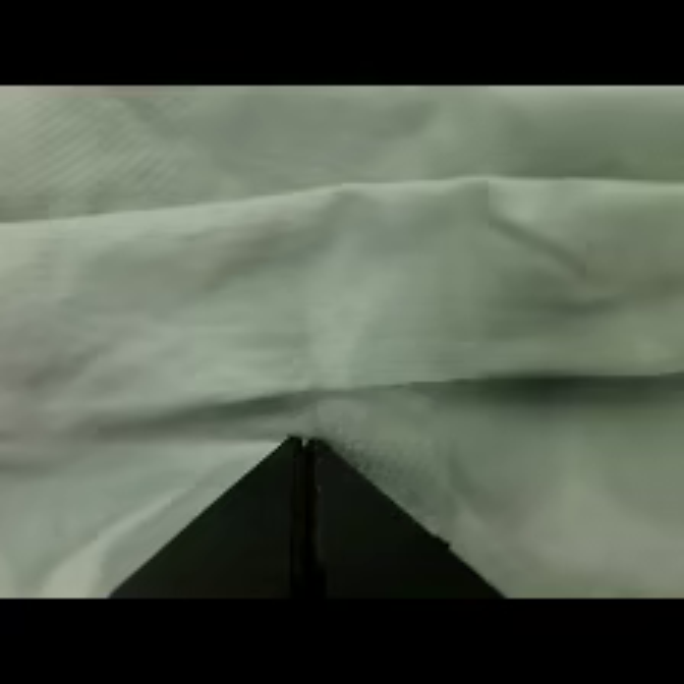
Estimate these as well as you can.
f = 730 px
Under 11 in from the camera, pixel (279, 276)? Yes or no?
Yes

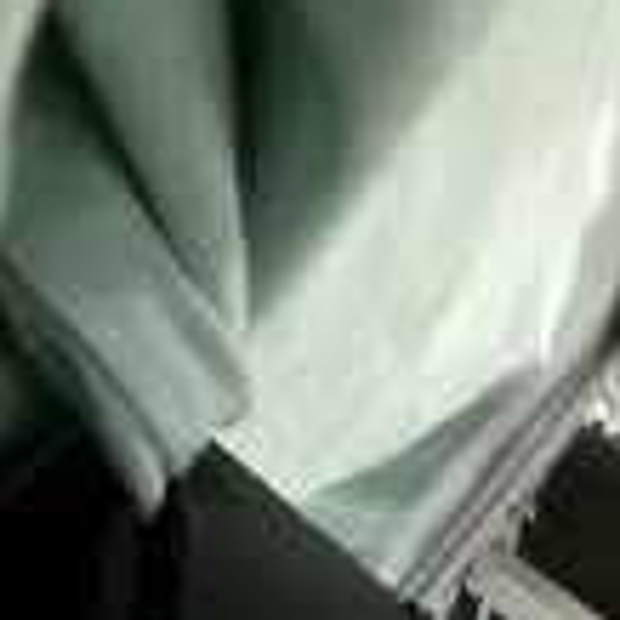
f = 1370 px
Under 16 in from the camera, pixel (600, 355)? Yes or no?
No

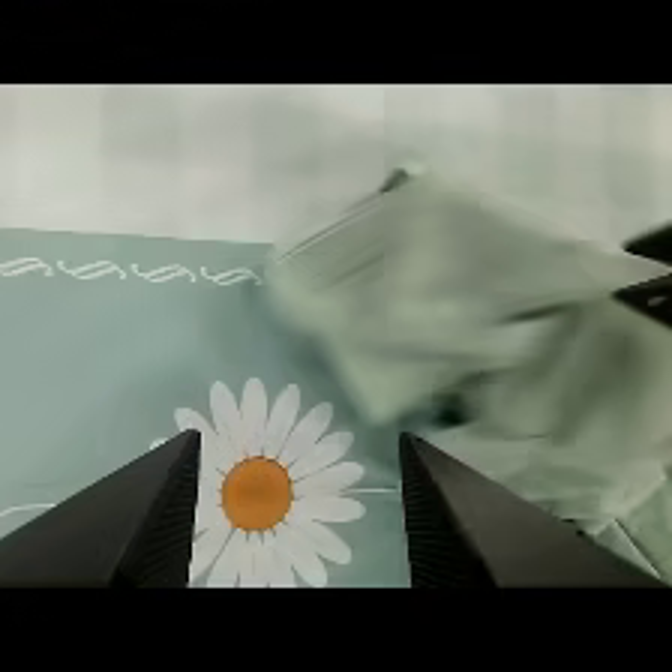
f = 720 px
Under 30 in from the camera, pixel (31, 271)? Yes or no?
Yes

